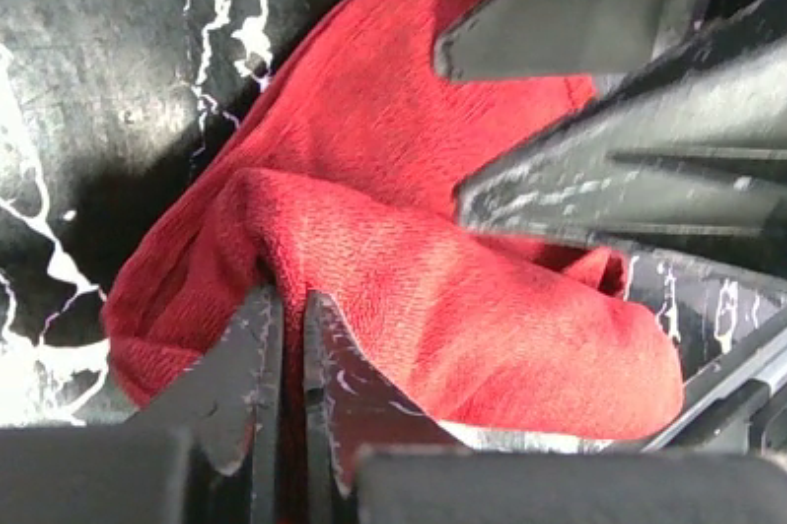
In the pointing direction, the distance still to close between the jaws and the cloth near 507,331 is 0.024 m.
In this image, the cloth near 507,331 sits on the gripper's right.
